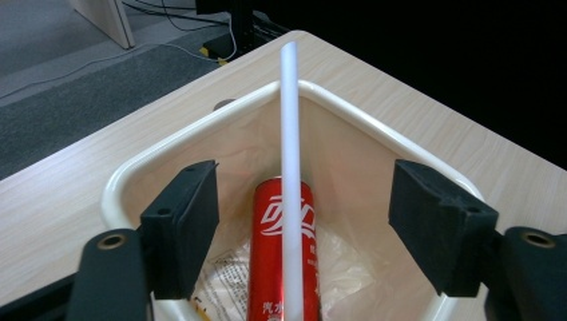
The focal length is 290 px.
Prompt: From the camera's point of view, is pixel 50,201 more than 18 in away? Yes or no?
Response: No

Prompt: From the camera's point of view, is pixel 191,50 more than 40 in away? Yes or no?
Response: Yes

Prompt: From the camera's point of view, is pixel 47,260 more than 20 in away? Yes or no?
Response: No

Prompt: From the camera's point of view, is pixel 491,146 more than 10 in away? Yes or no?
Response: Yes

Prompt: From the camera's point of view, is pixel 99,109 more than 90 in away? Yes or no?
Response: No

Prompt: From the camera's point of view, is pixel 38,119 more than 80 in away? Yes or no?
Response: No

